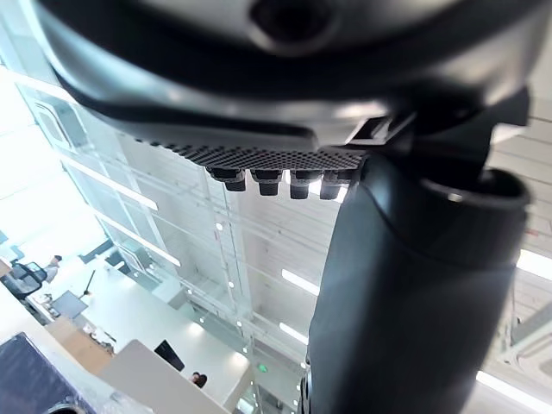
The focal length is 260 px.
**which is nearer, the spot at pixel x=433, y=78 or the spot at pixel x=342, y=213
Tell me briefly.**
The spot at pixel x=433, y=78, by the look of it.

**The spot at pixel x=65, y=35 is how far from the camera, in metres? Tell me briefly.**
It's roughly 0.040 meters from the lens.

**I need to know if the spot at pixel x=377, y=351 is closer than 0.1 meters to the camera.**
yes

